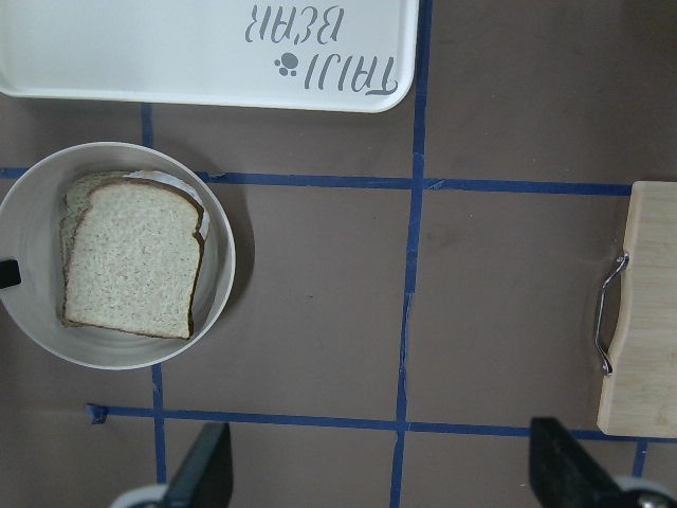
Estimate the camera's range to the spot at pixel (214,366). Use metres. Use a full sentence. The estimated depth of the spot at pixel (214,366) from the camera is 0.486 m.
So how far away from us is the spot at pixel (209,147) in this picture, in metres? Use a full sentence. The camera is separated from the spot at pixel (209,147) by 0.446 m.
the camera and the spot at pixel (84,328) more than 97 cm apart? no
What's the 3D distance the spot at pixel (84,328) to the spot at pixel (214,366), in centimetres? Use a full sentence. The distance separating the spot at pixel (84,328) and the spot at pixel (214,366) is roughly 12.9 cm.
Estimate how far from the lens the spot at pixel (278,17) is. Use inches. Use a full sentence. Looking through the camera, the spot at pixel (278,17) is about 16.5 in away.
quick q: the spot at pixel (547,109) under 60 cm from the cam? yes
